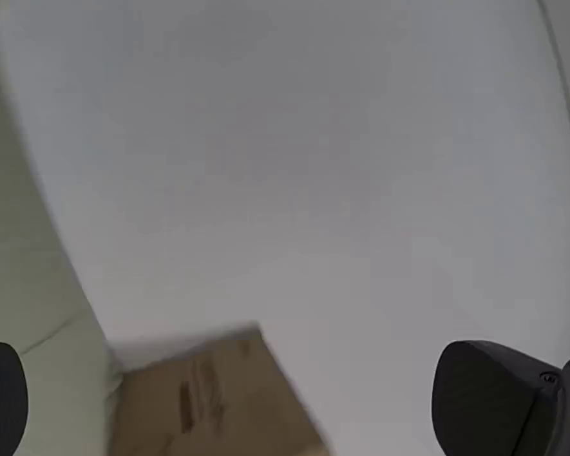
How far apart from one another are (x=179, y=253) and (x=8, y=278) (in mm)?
586

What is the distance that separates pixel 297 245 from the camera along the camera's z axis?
1.242 m

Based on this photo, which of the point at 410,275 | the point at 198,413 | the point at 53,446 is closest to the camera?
the point at 53,446

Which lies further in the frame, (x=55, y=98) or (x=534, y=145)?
(x=534, y=145)

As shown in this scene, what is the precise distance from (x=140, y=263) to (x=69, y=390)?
47.6cm

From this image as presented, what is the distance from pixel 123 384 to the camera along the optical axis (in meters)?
1.026

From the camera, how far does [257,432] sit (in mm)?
773

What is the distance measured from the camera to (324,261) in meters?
1.286

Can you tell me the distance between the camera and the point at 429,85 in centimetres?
131.2

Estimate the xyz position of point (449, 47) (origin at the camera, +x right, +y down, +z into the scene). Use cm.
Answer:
(71.6, -71.8, 132.1)

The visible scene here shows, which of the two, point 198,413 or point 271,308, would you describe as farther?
point 271,308

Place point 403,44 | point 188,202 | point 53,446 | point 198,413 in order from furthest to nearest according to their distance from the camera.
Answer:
point 403,44, point 188,202, point 198,413, point 53,446

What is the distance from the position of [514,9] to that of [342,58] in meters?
1.157

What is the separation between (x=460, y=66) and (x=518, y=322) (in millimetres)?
1344

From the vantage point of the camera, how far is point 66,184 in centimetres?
95.3

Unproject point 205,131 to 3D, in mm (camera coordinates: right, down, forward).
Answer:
(-240, -294, 1073)

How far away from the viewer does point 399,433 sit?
1.585m

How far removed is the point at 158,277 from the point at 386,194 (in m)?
0.842

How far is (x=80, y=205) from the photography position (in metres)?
0.980

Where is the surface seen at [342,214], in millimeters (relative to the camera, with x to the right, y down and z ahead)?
(203, -46, 1276)

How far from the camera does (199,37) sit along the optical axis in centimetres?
100.8

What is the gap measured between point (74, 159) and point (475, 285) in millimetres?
1680

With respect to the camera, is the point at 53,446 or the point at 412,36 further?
the point at 412,36
